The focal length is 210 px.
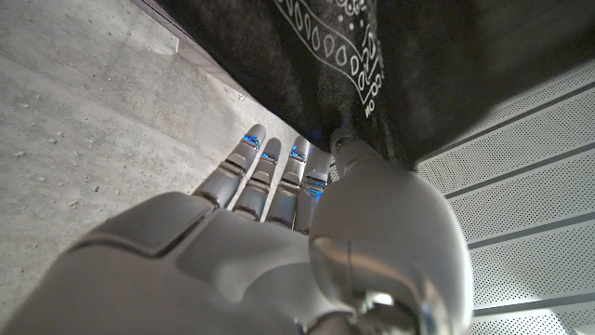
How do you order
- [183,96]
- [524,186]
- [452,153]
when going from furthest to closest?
1. [452,153]
2. [524,186]
3. [183,96]

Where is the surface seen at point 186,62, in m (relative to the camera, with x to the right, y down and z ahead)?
(-0.379, -0.341, 0.682)

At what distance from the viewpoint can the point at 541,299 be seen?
684 mm

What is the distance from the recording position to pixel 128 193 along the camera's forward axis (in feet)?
1.334

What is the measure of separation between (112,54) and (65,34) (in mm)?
73

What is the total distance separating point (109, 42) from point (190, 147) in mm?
277

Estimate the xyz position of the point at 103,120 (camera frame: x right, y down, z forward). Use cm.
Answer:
(-40.1, -10.2, 41.9)

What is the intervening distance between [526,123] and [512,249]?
47.4 centimetres

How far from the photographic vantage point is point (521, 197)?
0.782 m

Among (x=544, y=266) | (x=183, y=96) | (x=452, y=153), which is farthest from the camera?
(x=452, y=153)

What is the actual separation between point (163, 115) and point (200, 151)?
11.9cm

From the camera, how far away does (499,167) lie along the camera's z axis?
845mm

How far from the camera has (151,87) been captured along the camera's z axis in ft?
1.766

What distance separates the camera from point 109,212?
0.371 metres

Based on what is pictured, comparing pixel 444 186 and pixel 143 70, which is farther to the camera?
pixel 444 186

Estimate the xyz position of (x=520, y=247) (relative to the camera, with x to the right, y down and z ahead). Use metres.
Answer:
(0.792, 0.242, 0.747)

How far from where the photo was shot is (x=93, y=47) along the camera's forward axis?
0.454 metres

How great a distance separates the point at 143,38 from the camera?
1.886 ft

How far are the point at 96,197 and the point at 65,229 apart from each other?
2.37 inches

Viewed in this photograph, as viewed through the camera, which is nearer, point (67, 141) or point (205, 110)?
point (67, 141)

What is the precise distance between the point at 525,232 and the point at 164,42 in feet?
4.467

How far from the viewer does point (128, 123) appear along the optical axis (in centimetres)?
45.7

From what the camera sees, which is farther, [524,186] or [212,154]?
[524,186]
